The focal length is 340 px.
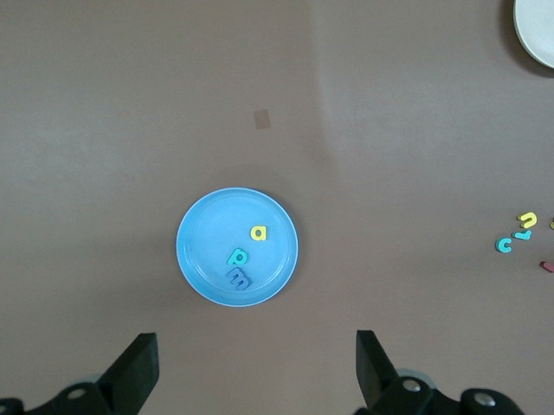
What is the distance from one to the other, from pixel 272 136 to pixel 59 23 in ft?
1.248

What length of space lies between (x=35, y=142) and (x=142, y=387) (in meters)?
0.573

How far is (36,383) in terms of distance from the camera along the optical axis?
1.968 ft

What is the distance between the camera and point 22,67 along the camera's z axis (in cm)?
53.6

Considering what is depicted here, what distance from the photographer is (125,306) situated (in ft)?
1.911

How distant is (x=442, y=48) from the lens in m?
0.530

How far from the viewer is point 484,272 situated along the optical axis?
57.2 cm

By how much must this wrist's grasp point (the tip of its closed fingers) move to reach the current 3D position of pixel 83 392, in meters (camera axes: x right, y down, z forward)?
(-0.051, -0.006, -0.060)

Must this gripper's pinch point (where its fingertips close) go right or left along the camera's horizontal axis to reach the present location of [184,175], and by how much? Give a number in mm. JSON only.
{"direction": "left", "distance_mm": 147}

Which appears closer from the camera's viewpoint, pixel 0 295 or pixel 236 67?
pixel 236 67

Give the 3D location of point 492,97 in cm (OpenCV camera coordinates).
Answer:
(34.4, -18.5, 53.9)

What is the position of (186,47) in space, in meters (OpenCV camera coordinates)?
(-0.149, -0.261, 0.531)

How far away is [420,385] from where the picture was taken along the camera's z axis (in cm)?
10.3

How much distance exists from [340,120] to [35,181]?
517mm

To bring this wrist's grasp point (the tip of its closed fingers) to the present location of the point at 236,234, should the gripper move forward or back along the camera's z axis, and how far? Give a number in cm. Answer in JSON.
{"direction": "forward", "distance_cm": 39.6}

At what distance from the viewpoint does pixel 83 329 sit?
1.929ft

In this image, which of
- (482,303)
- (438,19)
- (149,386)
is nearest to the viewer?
(149,386)

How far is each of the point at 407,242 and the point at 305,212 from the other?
0.590ft

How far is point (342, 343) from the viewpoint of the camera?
1.931 ft

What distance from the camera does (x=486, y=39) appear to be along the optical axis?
52.9 centimetres

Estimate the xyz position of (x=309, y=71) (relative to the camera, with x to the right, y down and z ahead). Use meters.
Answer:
(0.048, -0.224, 0.535)

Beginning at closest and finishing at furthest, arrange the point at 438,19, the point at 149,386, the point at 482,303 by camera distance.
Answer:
the point at 149,386, the point at 438,19, the point at 482,303

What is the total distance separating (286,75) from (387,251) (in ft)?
1.097

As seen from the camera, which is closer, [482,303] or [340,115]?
[340,115]

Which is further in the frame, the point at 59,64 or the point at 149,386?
the point at 59,64

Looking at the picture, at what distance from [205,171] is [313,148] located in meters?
0.182

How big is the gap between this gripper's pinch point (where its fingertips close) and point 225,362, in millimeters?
485
